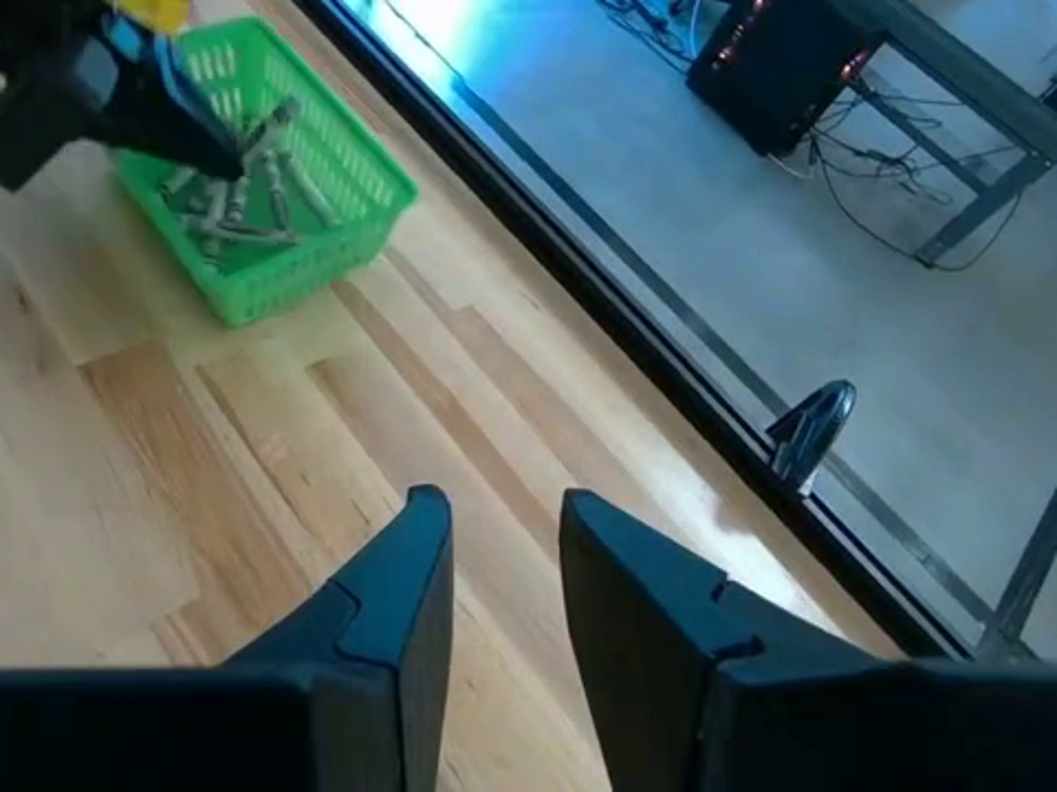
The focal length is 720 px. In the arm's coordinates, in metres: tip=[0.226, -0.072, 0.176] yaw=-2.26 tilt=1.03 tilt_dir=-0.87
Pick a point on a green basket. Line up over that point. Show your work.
Green basket: at (243, 62)
Spot straight below the gripper: (319, 755)
Gap right in the picture: about -0.089 m
Gap up in the picture: about 0.335 m
Picture right, in the arm's axes = (cos(yaw), sin(yaw)) = (cos(-2.26), sin(-2.26)) = (-0.636, -0.772)
Picture up, in the arm's axes = (-sin(yaw), cos(yaw)) = (0.772, -0.636)
Move = gap right * picture right + gap up * picture up = -0.089 * (-0.636, -0.772) + 0.335 * (0.772, -0.636) = (0.315, -0.144) m
New position = tip + move = (0.226, -0.072) + (0.315, -0.144) = (0.541, -0.216) m
Length of the move = sqrt(0.315^2 + (-0.144)^2) = 0.346 m
Lined up to begin with (within 0.02 m)? 0.346 >= 0.02, so no
